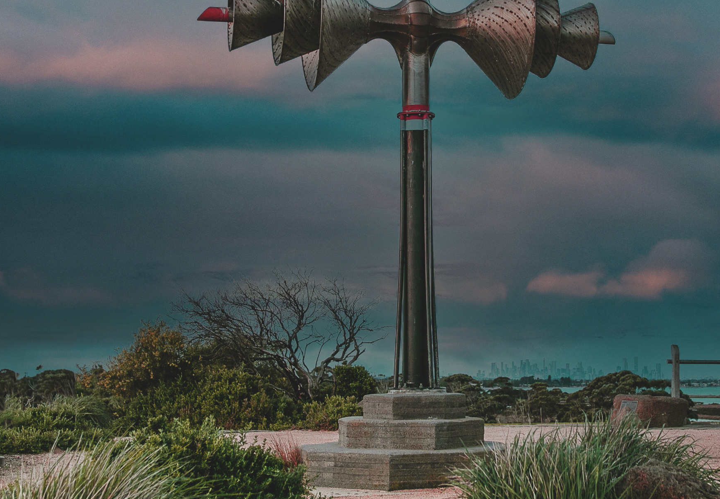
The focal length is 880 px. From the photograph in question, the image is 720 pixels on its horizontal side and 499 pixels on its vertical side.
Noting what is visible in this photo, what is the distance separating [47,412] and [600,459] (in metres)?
10.2

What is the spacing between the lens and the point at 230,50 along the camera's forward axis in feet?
34.9

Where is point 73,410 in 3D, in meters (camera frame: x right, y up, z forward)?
(-3.96, -2.21, 13.05)

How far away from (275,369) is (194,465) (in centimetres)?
1224

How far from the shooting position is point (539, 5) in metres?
10.9

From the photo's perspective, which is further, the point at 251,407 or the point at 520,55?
the point at 251,407

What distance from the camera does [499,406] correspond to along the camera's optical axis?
21099 millimetres

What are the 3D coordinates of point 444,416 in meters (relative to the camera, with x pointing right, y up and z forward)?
(0.93, -1.79, 9.68)

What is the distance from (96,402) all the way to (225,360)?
12.5 ft

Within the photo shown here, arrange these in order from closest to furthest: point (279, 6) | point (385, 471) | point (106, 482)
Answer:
point (106, 482) < point (385, 471) < point (279, 6)

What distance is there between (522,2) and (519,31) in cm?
36

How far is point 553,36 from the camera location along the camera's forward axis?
11.0 metres

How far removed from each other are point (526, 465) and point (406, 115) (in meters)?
6.45

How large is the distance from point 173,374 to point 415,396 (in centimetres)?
856

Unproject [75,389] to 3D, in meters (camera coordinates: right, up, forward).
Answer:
(-5.82, -2.84, 19.30)

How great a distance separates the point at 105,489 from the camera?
13.3ft

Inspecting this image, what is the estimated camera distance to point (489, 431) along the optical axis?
14.5 metres

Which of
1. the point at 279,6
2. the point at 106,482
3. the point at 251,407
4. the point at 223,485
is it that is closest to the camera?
the point at 106,482

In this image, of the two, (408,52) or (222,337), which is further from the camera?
(222,337)

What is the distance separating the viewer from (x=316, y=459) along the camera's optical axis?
942cm

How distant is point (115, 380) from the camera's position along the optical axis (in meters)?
16.9

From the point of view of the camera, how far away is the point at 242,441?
6.48m

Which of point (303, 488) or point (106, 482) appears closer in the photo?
point (106, 482)
